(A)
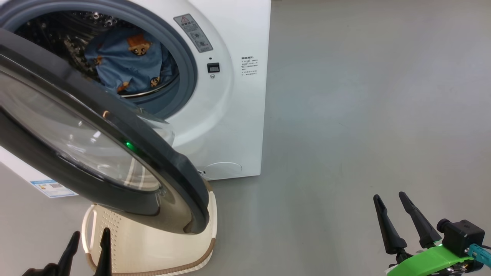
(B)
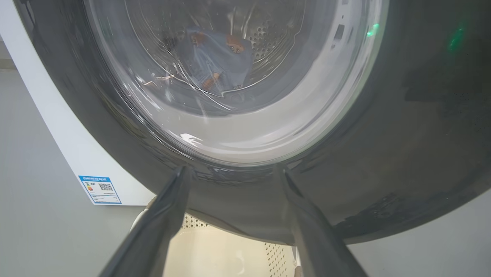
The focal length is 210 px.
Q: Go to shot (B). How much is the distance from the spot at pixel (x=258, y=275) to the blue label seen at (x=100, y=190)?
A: 0.398 m.
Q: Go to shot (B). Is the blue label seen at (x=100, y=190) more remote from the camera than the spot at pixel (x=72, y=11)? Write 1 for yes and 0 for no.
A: 1
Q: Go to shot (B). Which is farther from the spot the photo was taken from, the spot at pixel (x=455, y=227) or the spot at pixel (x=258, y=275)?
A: The spot at pixel (x=455, y=227).
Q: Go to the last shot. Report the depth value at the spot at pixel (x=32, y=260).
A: 0.402 m.
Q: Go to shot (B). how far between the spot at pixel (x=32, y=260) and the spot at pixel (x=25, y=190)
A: 0.211 m.
